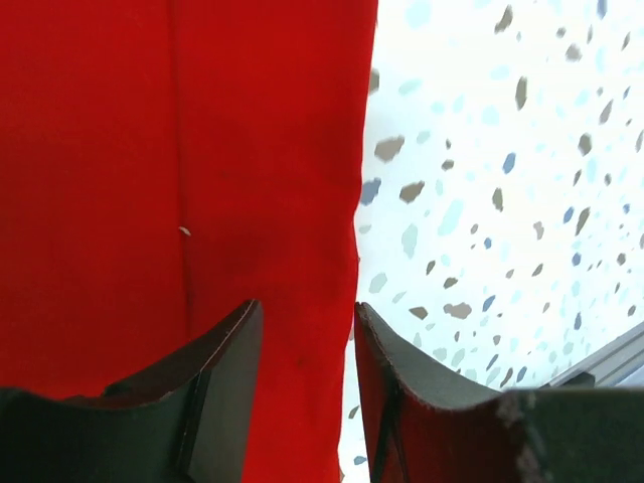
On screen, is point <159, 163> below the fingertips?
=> No
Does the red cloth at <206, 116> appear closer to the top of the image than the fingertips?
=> Yes
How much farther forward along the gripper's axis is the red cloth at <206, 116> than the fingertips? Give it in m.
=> Roughly 0.060 m
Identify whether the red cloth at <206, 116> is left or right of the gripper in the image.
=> Left
